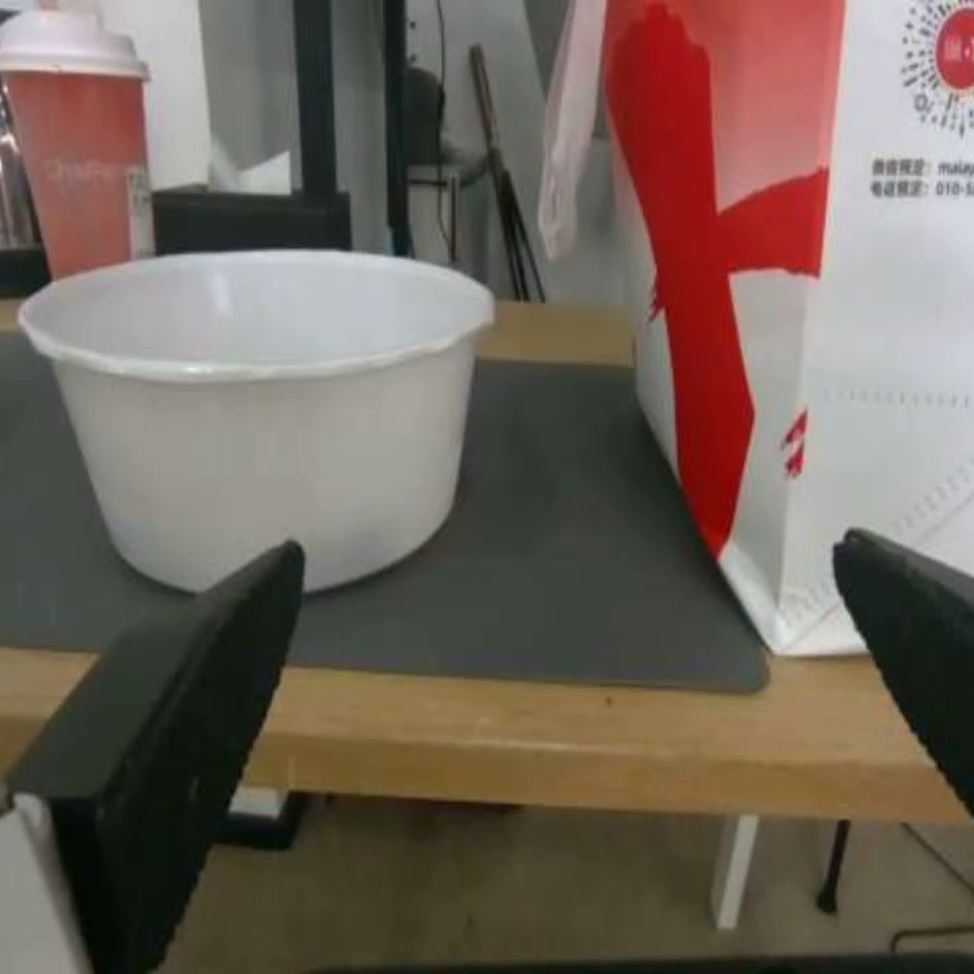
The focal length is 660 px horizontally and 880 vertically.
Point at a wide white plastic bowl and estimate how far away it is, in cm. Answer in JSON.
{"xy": [256, 407], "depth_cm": 26.3}
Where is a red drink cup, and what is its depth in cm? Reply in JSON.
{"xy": [77, 142], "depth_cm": 42.2}
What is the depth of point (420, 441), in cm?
31.6
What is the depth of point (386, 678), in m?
0.273
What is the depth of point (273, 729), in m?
0.248
